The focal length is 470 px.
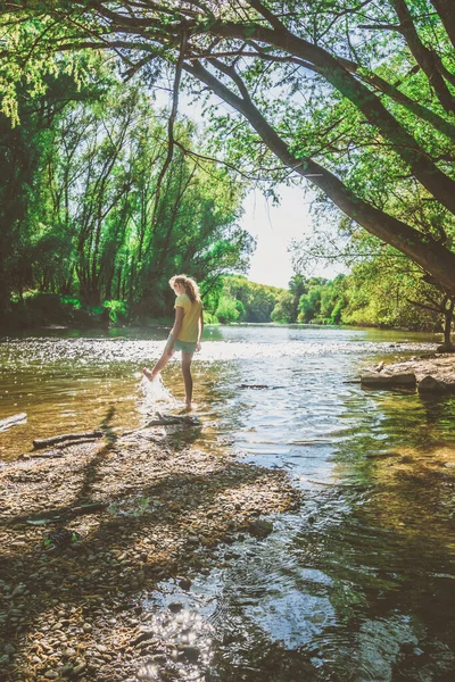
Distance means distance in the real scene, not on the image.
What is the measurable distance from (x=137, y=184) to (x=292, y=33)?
43.8m

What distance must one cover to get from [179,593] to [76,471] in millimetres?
2903

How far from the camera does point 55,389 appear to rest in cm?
1244

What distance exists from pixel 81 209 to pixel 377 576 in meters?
55.2

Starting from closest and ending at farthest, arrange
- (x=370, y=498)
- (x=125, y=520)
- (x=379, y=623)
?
(x=379, y=623) → (x=125, y=520) → (x=370, y=498)

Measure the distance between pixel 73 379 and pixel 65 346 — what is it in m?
12.7

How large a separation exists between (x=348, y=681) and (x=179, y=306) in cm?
805

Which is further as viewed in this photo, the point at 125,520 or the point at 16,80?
the point at 16,80

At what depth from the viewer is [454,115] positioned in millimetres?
8047

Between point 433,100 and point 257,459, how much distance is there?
28.1ft

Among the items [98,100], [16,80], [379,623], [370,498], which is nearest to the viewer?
[379,623]

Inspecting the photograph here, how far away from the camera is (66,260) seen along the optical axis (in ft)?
130

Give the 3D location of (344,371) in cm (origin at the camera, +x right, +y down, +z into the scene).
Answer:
(458, 118, 1861)

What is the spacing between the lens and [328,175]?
8.15 m

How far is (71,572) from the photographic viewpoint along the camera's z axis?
329 centimetres

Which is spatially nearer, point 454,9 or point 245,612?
point 245,612

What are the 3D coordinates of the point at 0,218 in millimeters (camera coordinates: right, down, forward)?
(-16655, -8974, 34781)

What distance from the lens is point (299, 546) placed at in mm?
3857

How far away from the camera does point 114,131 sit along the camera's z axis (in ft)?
164

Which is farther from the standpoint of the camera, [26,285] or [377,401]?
[26,285]

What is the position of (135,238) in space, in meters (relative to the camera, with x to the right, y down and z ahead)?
(-12.55, -14.11, 64.94)

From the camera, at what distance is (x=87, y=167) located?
169 feet

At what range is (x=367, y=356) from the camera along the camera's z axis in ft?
84.5
